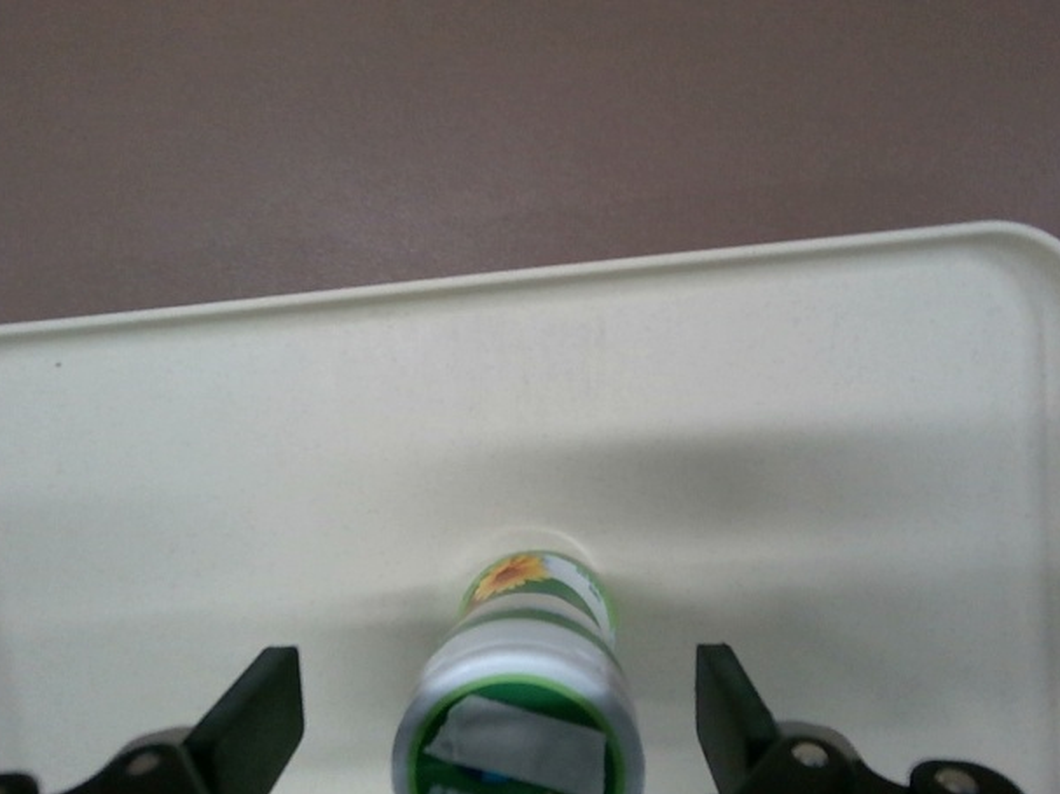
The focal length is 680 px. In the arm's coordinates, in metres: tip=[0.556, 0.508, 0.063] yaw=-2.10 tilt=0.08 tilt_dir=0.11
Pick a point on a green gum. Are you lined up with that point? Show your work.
Green gum: pixel (523, 723)
Going straight down, the gripper lands at: (501, 650)
Gap right in the image ≈ 0.006 m
Gap up in the image ≈ -0.008 m
Image right, in the arm's axes = (cos(yaw), sin(yaw)) = (cos(-2.10), sin(-2.10)) = (-0.505, -0.863)
Image up, in the arm's axes = (-sin(yaw), cos(yaw)) = (0.863, -0.505)
Move = gap right × image right + gap up × image up = 0.006 × (-0.505, -0.863) + (-0.008) × (0.863, -0.505) = (-0.010, -0.001) m
Target = tip + move = (0.556, 0.508) + (-0.010, -0.001) = (0.546, 0.507) m
Distance to move = √((-0.010)² + (-0.001)²) = 0.010 m
Lined up (within 0.02 m)? 0.010 < 0.02, so yes
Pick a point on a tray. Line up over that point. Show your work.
Tray: pixel (241, 454)
Going straight down, the gripper lands at: (501, 650)
Gap right in the image ≈ -0.094 m
Gap up in the image ≈ 0.039 m
Image right, in the arm's axes = (cos(yaw), sin(yaw)) = (cos(-2.10), sin(-2.10)) = (-0.505, -0.863)
Image up, in the arm's axes = (-sin(yaw), cos(yaw)) = (0.863, -0.505)
Move = gap right × image right + gap up × image up = -0.094 × (-0.505, -0.863) + 0.039 × (0.863, -0.505) = (0.081, 0.061) m
Target = tip + move = (0.556, 0.508) + (0.081, 0.061) = (0.637, 0.569) m
Distance to move = √(0.081² + 0.061²) = 0.101 m
Lined up before moving (within 0.02 m)? 0.101 ≥ 0.02, so no
